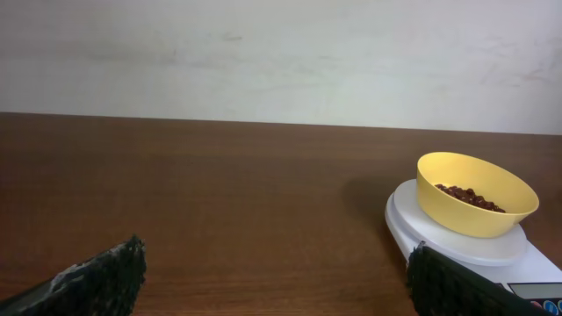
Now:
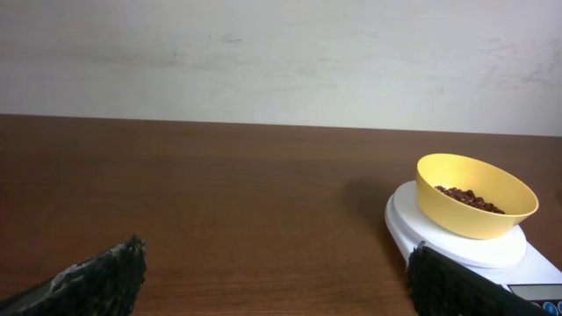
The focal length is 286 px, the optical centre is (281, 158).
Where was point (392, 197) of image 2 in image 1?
[393, 196]
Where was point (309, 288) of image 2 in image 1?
[309, 287]
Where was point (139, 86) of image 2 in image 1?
[138, 84]
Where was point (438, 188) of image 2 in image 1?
[438, 186]
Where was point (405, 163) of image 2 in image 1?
[405, 162]
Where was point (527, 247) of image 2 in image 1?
[527, 245]
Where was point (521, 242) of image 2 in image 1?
[521, 241]
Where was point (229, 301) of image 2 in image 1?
[229, 300]
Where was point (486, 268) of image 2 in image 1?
[485, 266]
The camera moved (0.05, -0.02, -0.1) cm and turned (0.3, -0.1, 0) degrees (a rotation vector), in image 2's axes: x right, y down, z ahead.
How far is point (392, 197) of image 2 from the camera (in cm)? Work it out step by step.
Match in image 1: (393, 196)
Lens distortion: small
Corrected for the turn = (393, 196) rotated by (-0.3, 0.1, 0) degrees = (394, 198)
Shift in x = 394 - 392 = 2 px, too small to triangulate
Depth by eye ≈ 37.4 cm
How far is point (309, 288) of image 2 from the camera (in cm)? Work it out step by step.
Match in image 1: (309, 287)
Lens distortion: small
Corrected for the turn = (309, 287) rotated by (-0.3, 0.1, 0) degrees = (310, 289)
Shift in x = 310 - 309 = 1 px, too small to triangulate
Depth by eye ≈ 28.1 cm
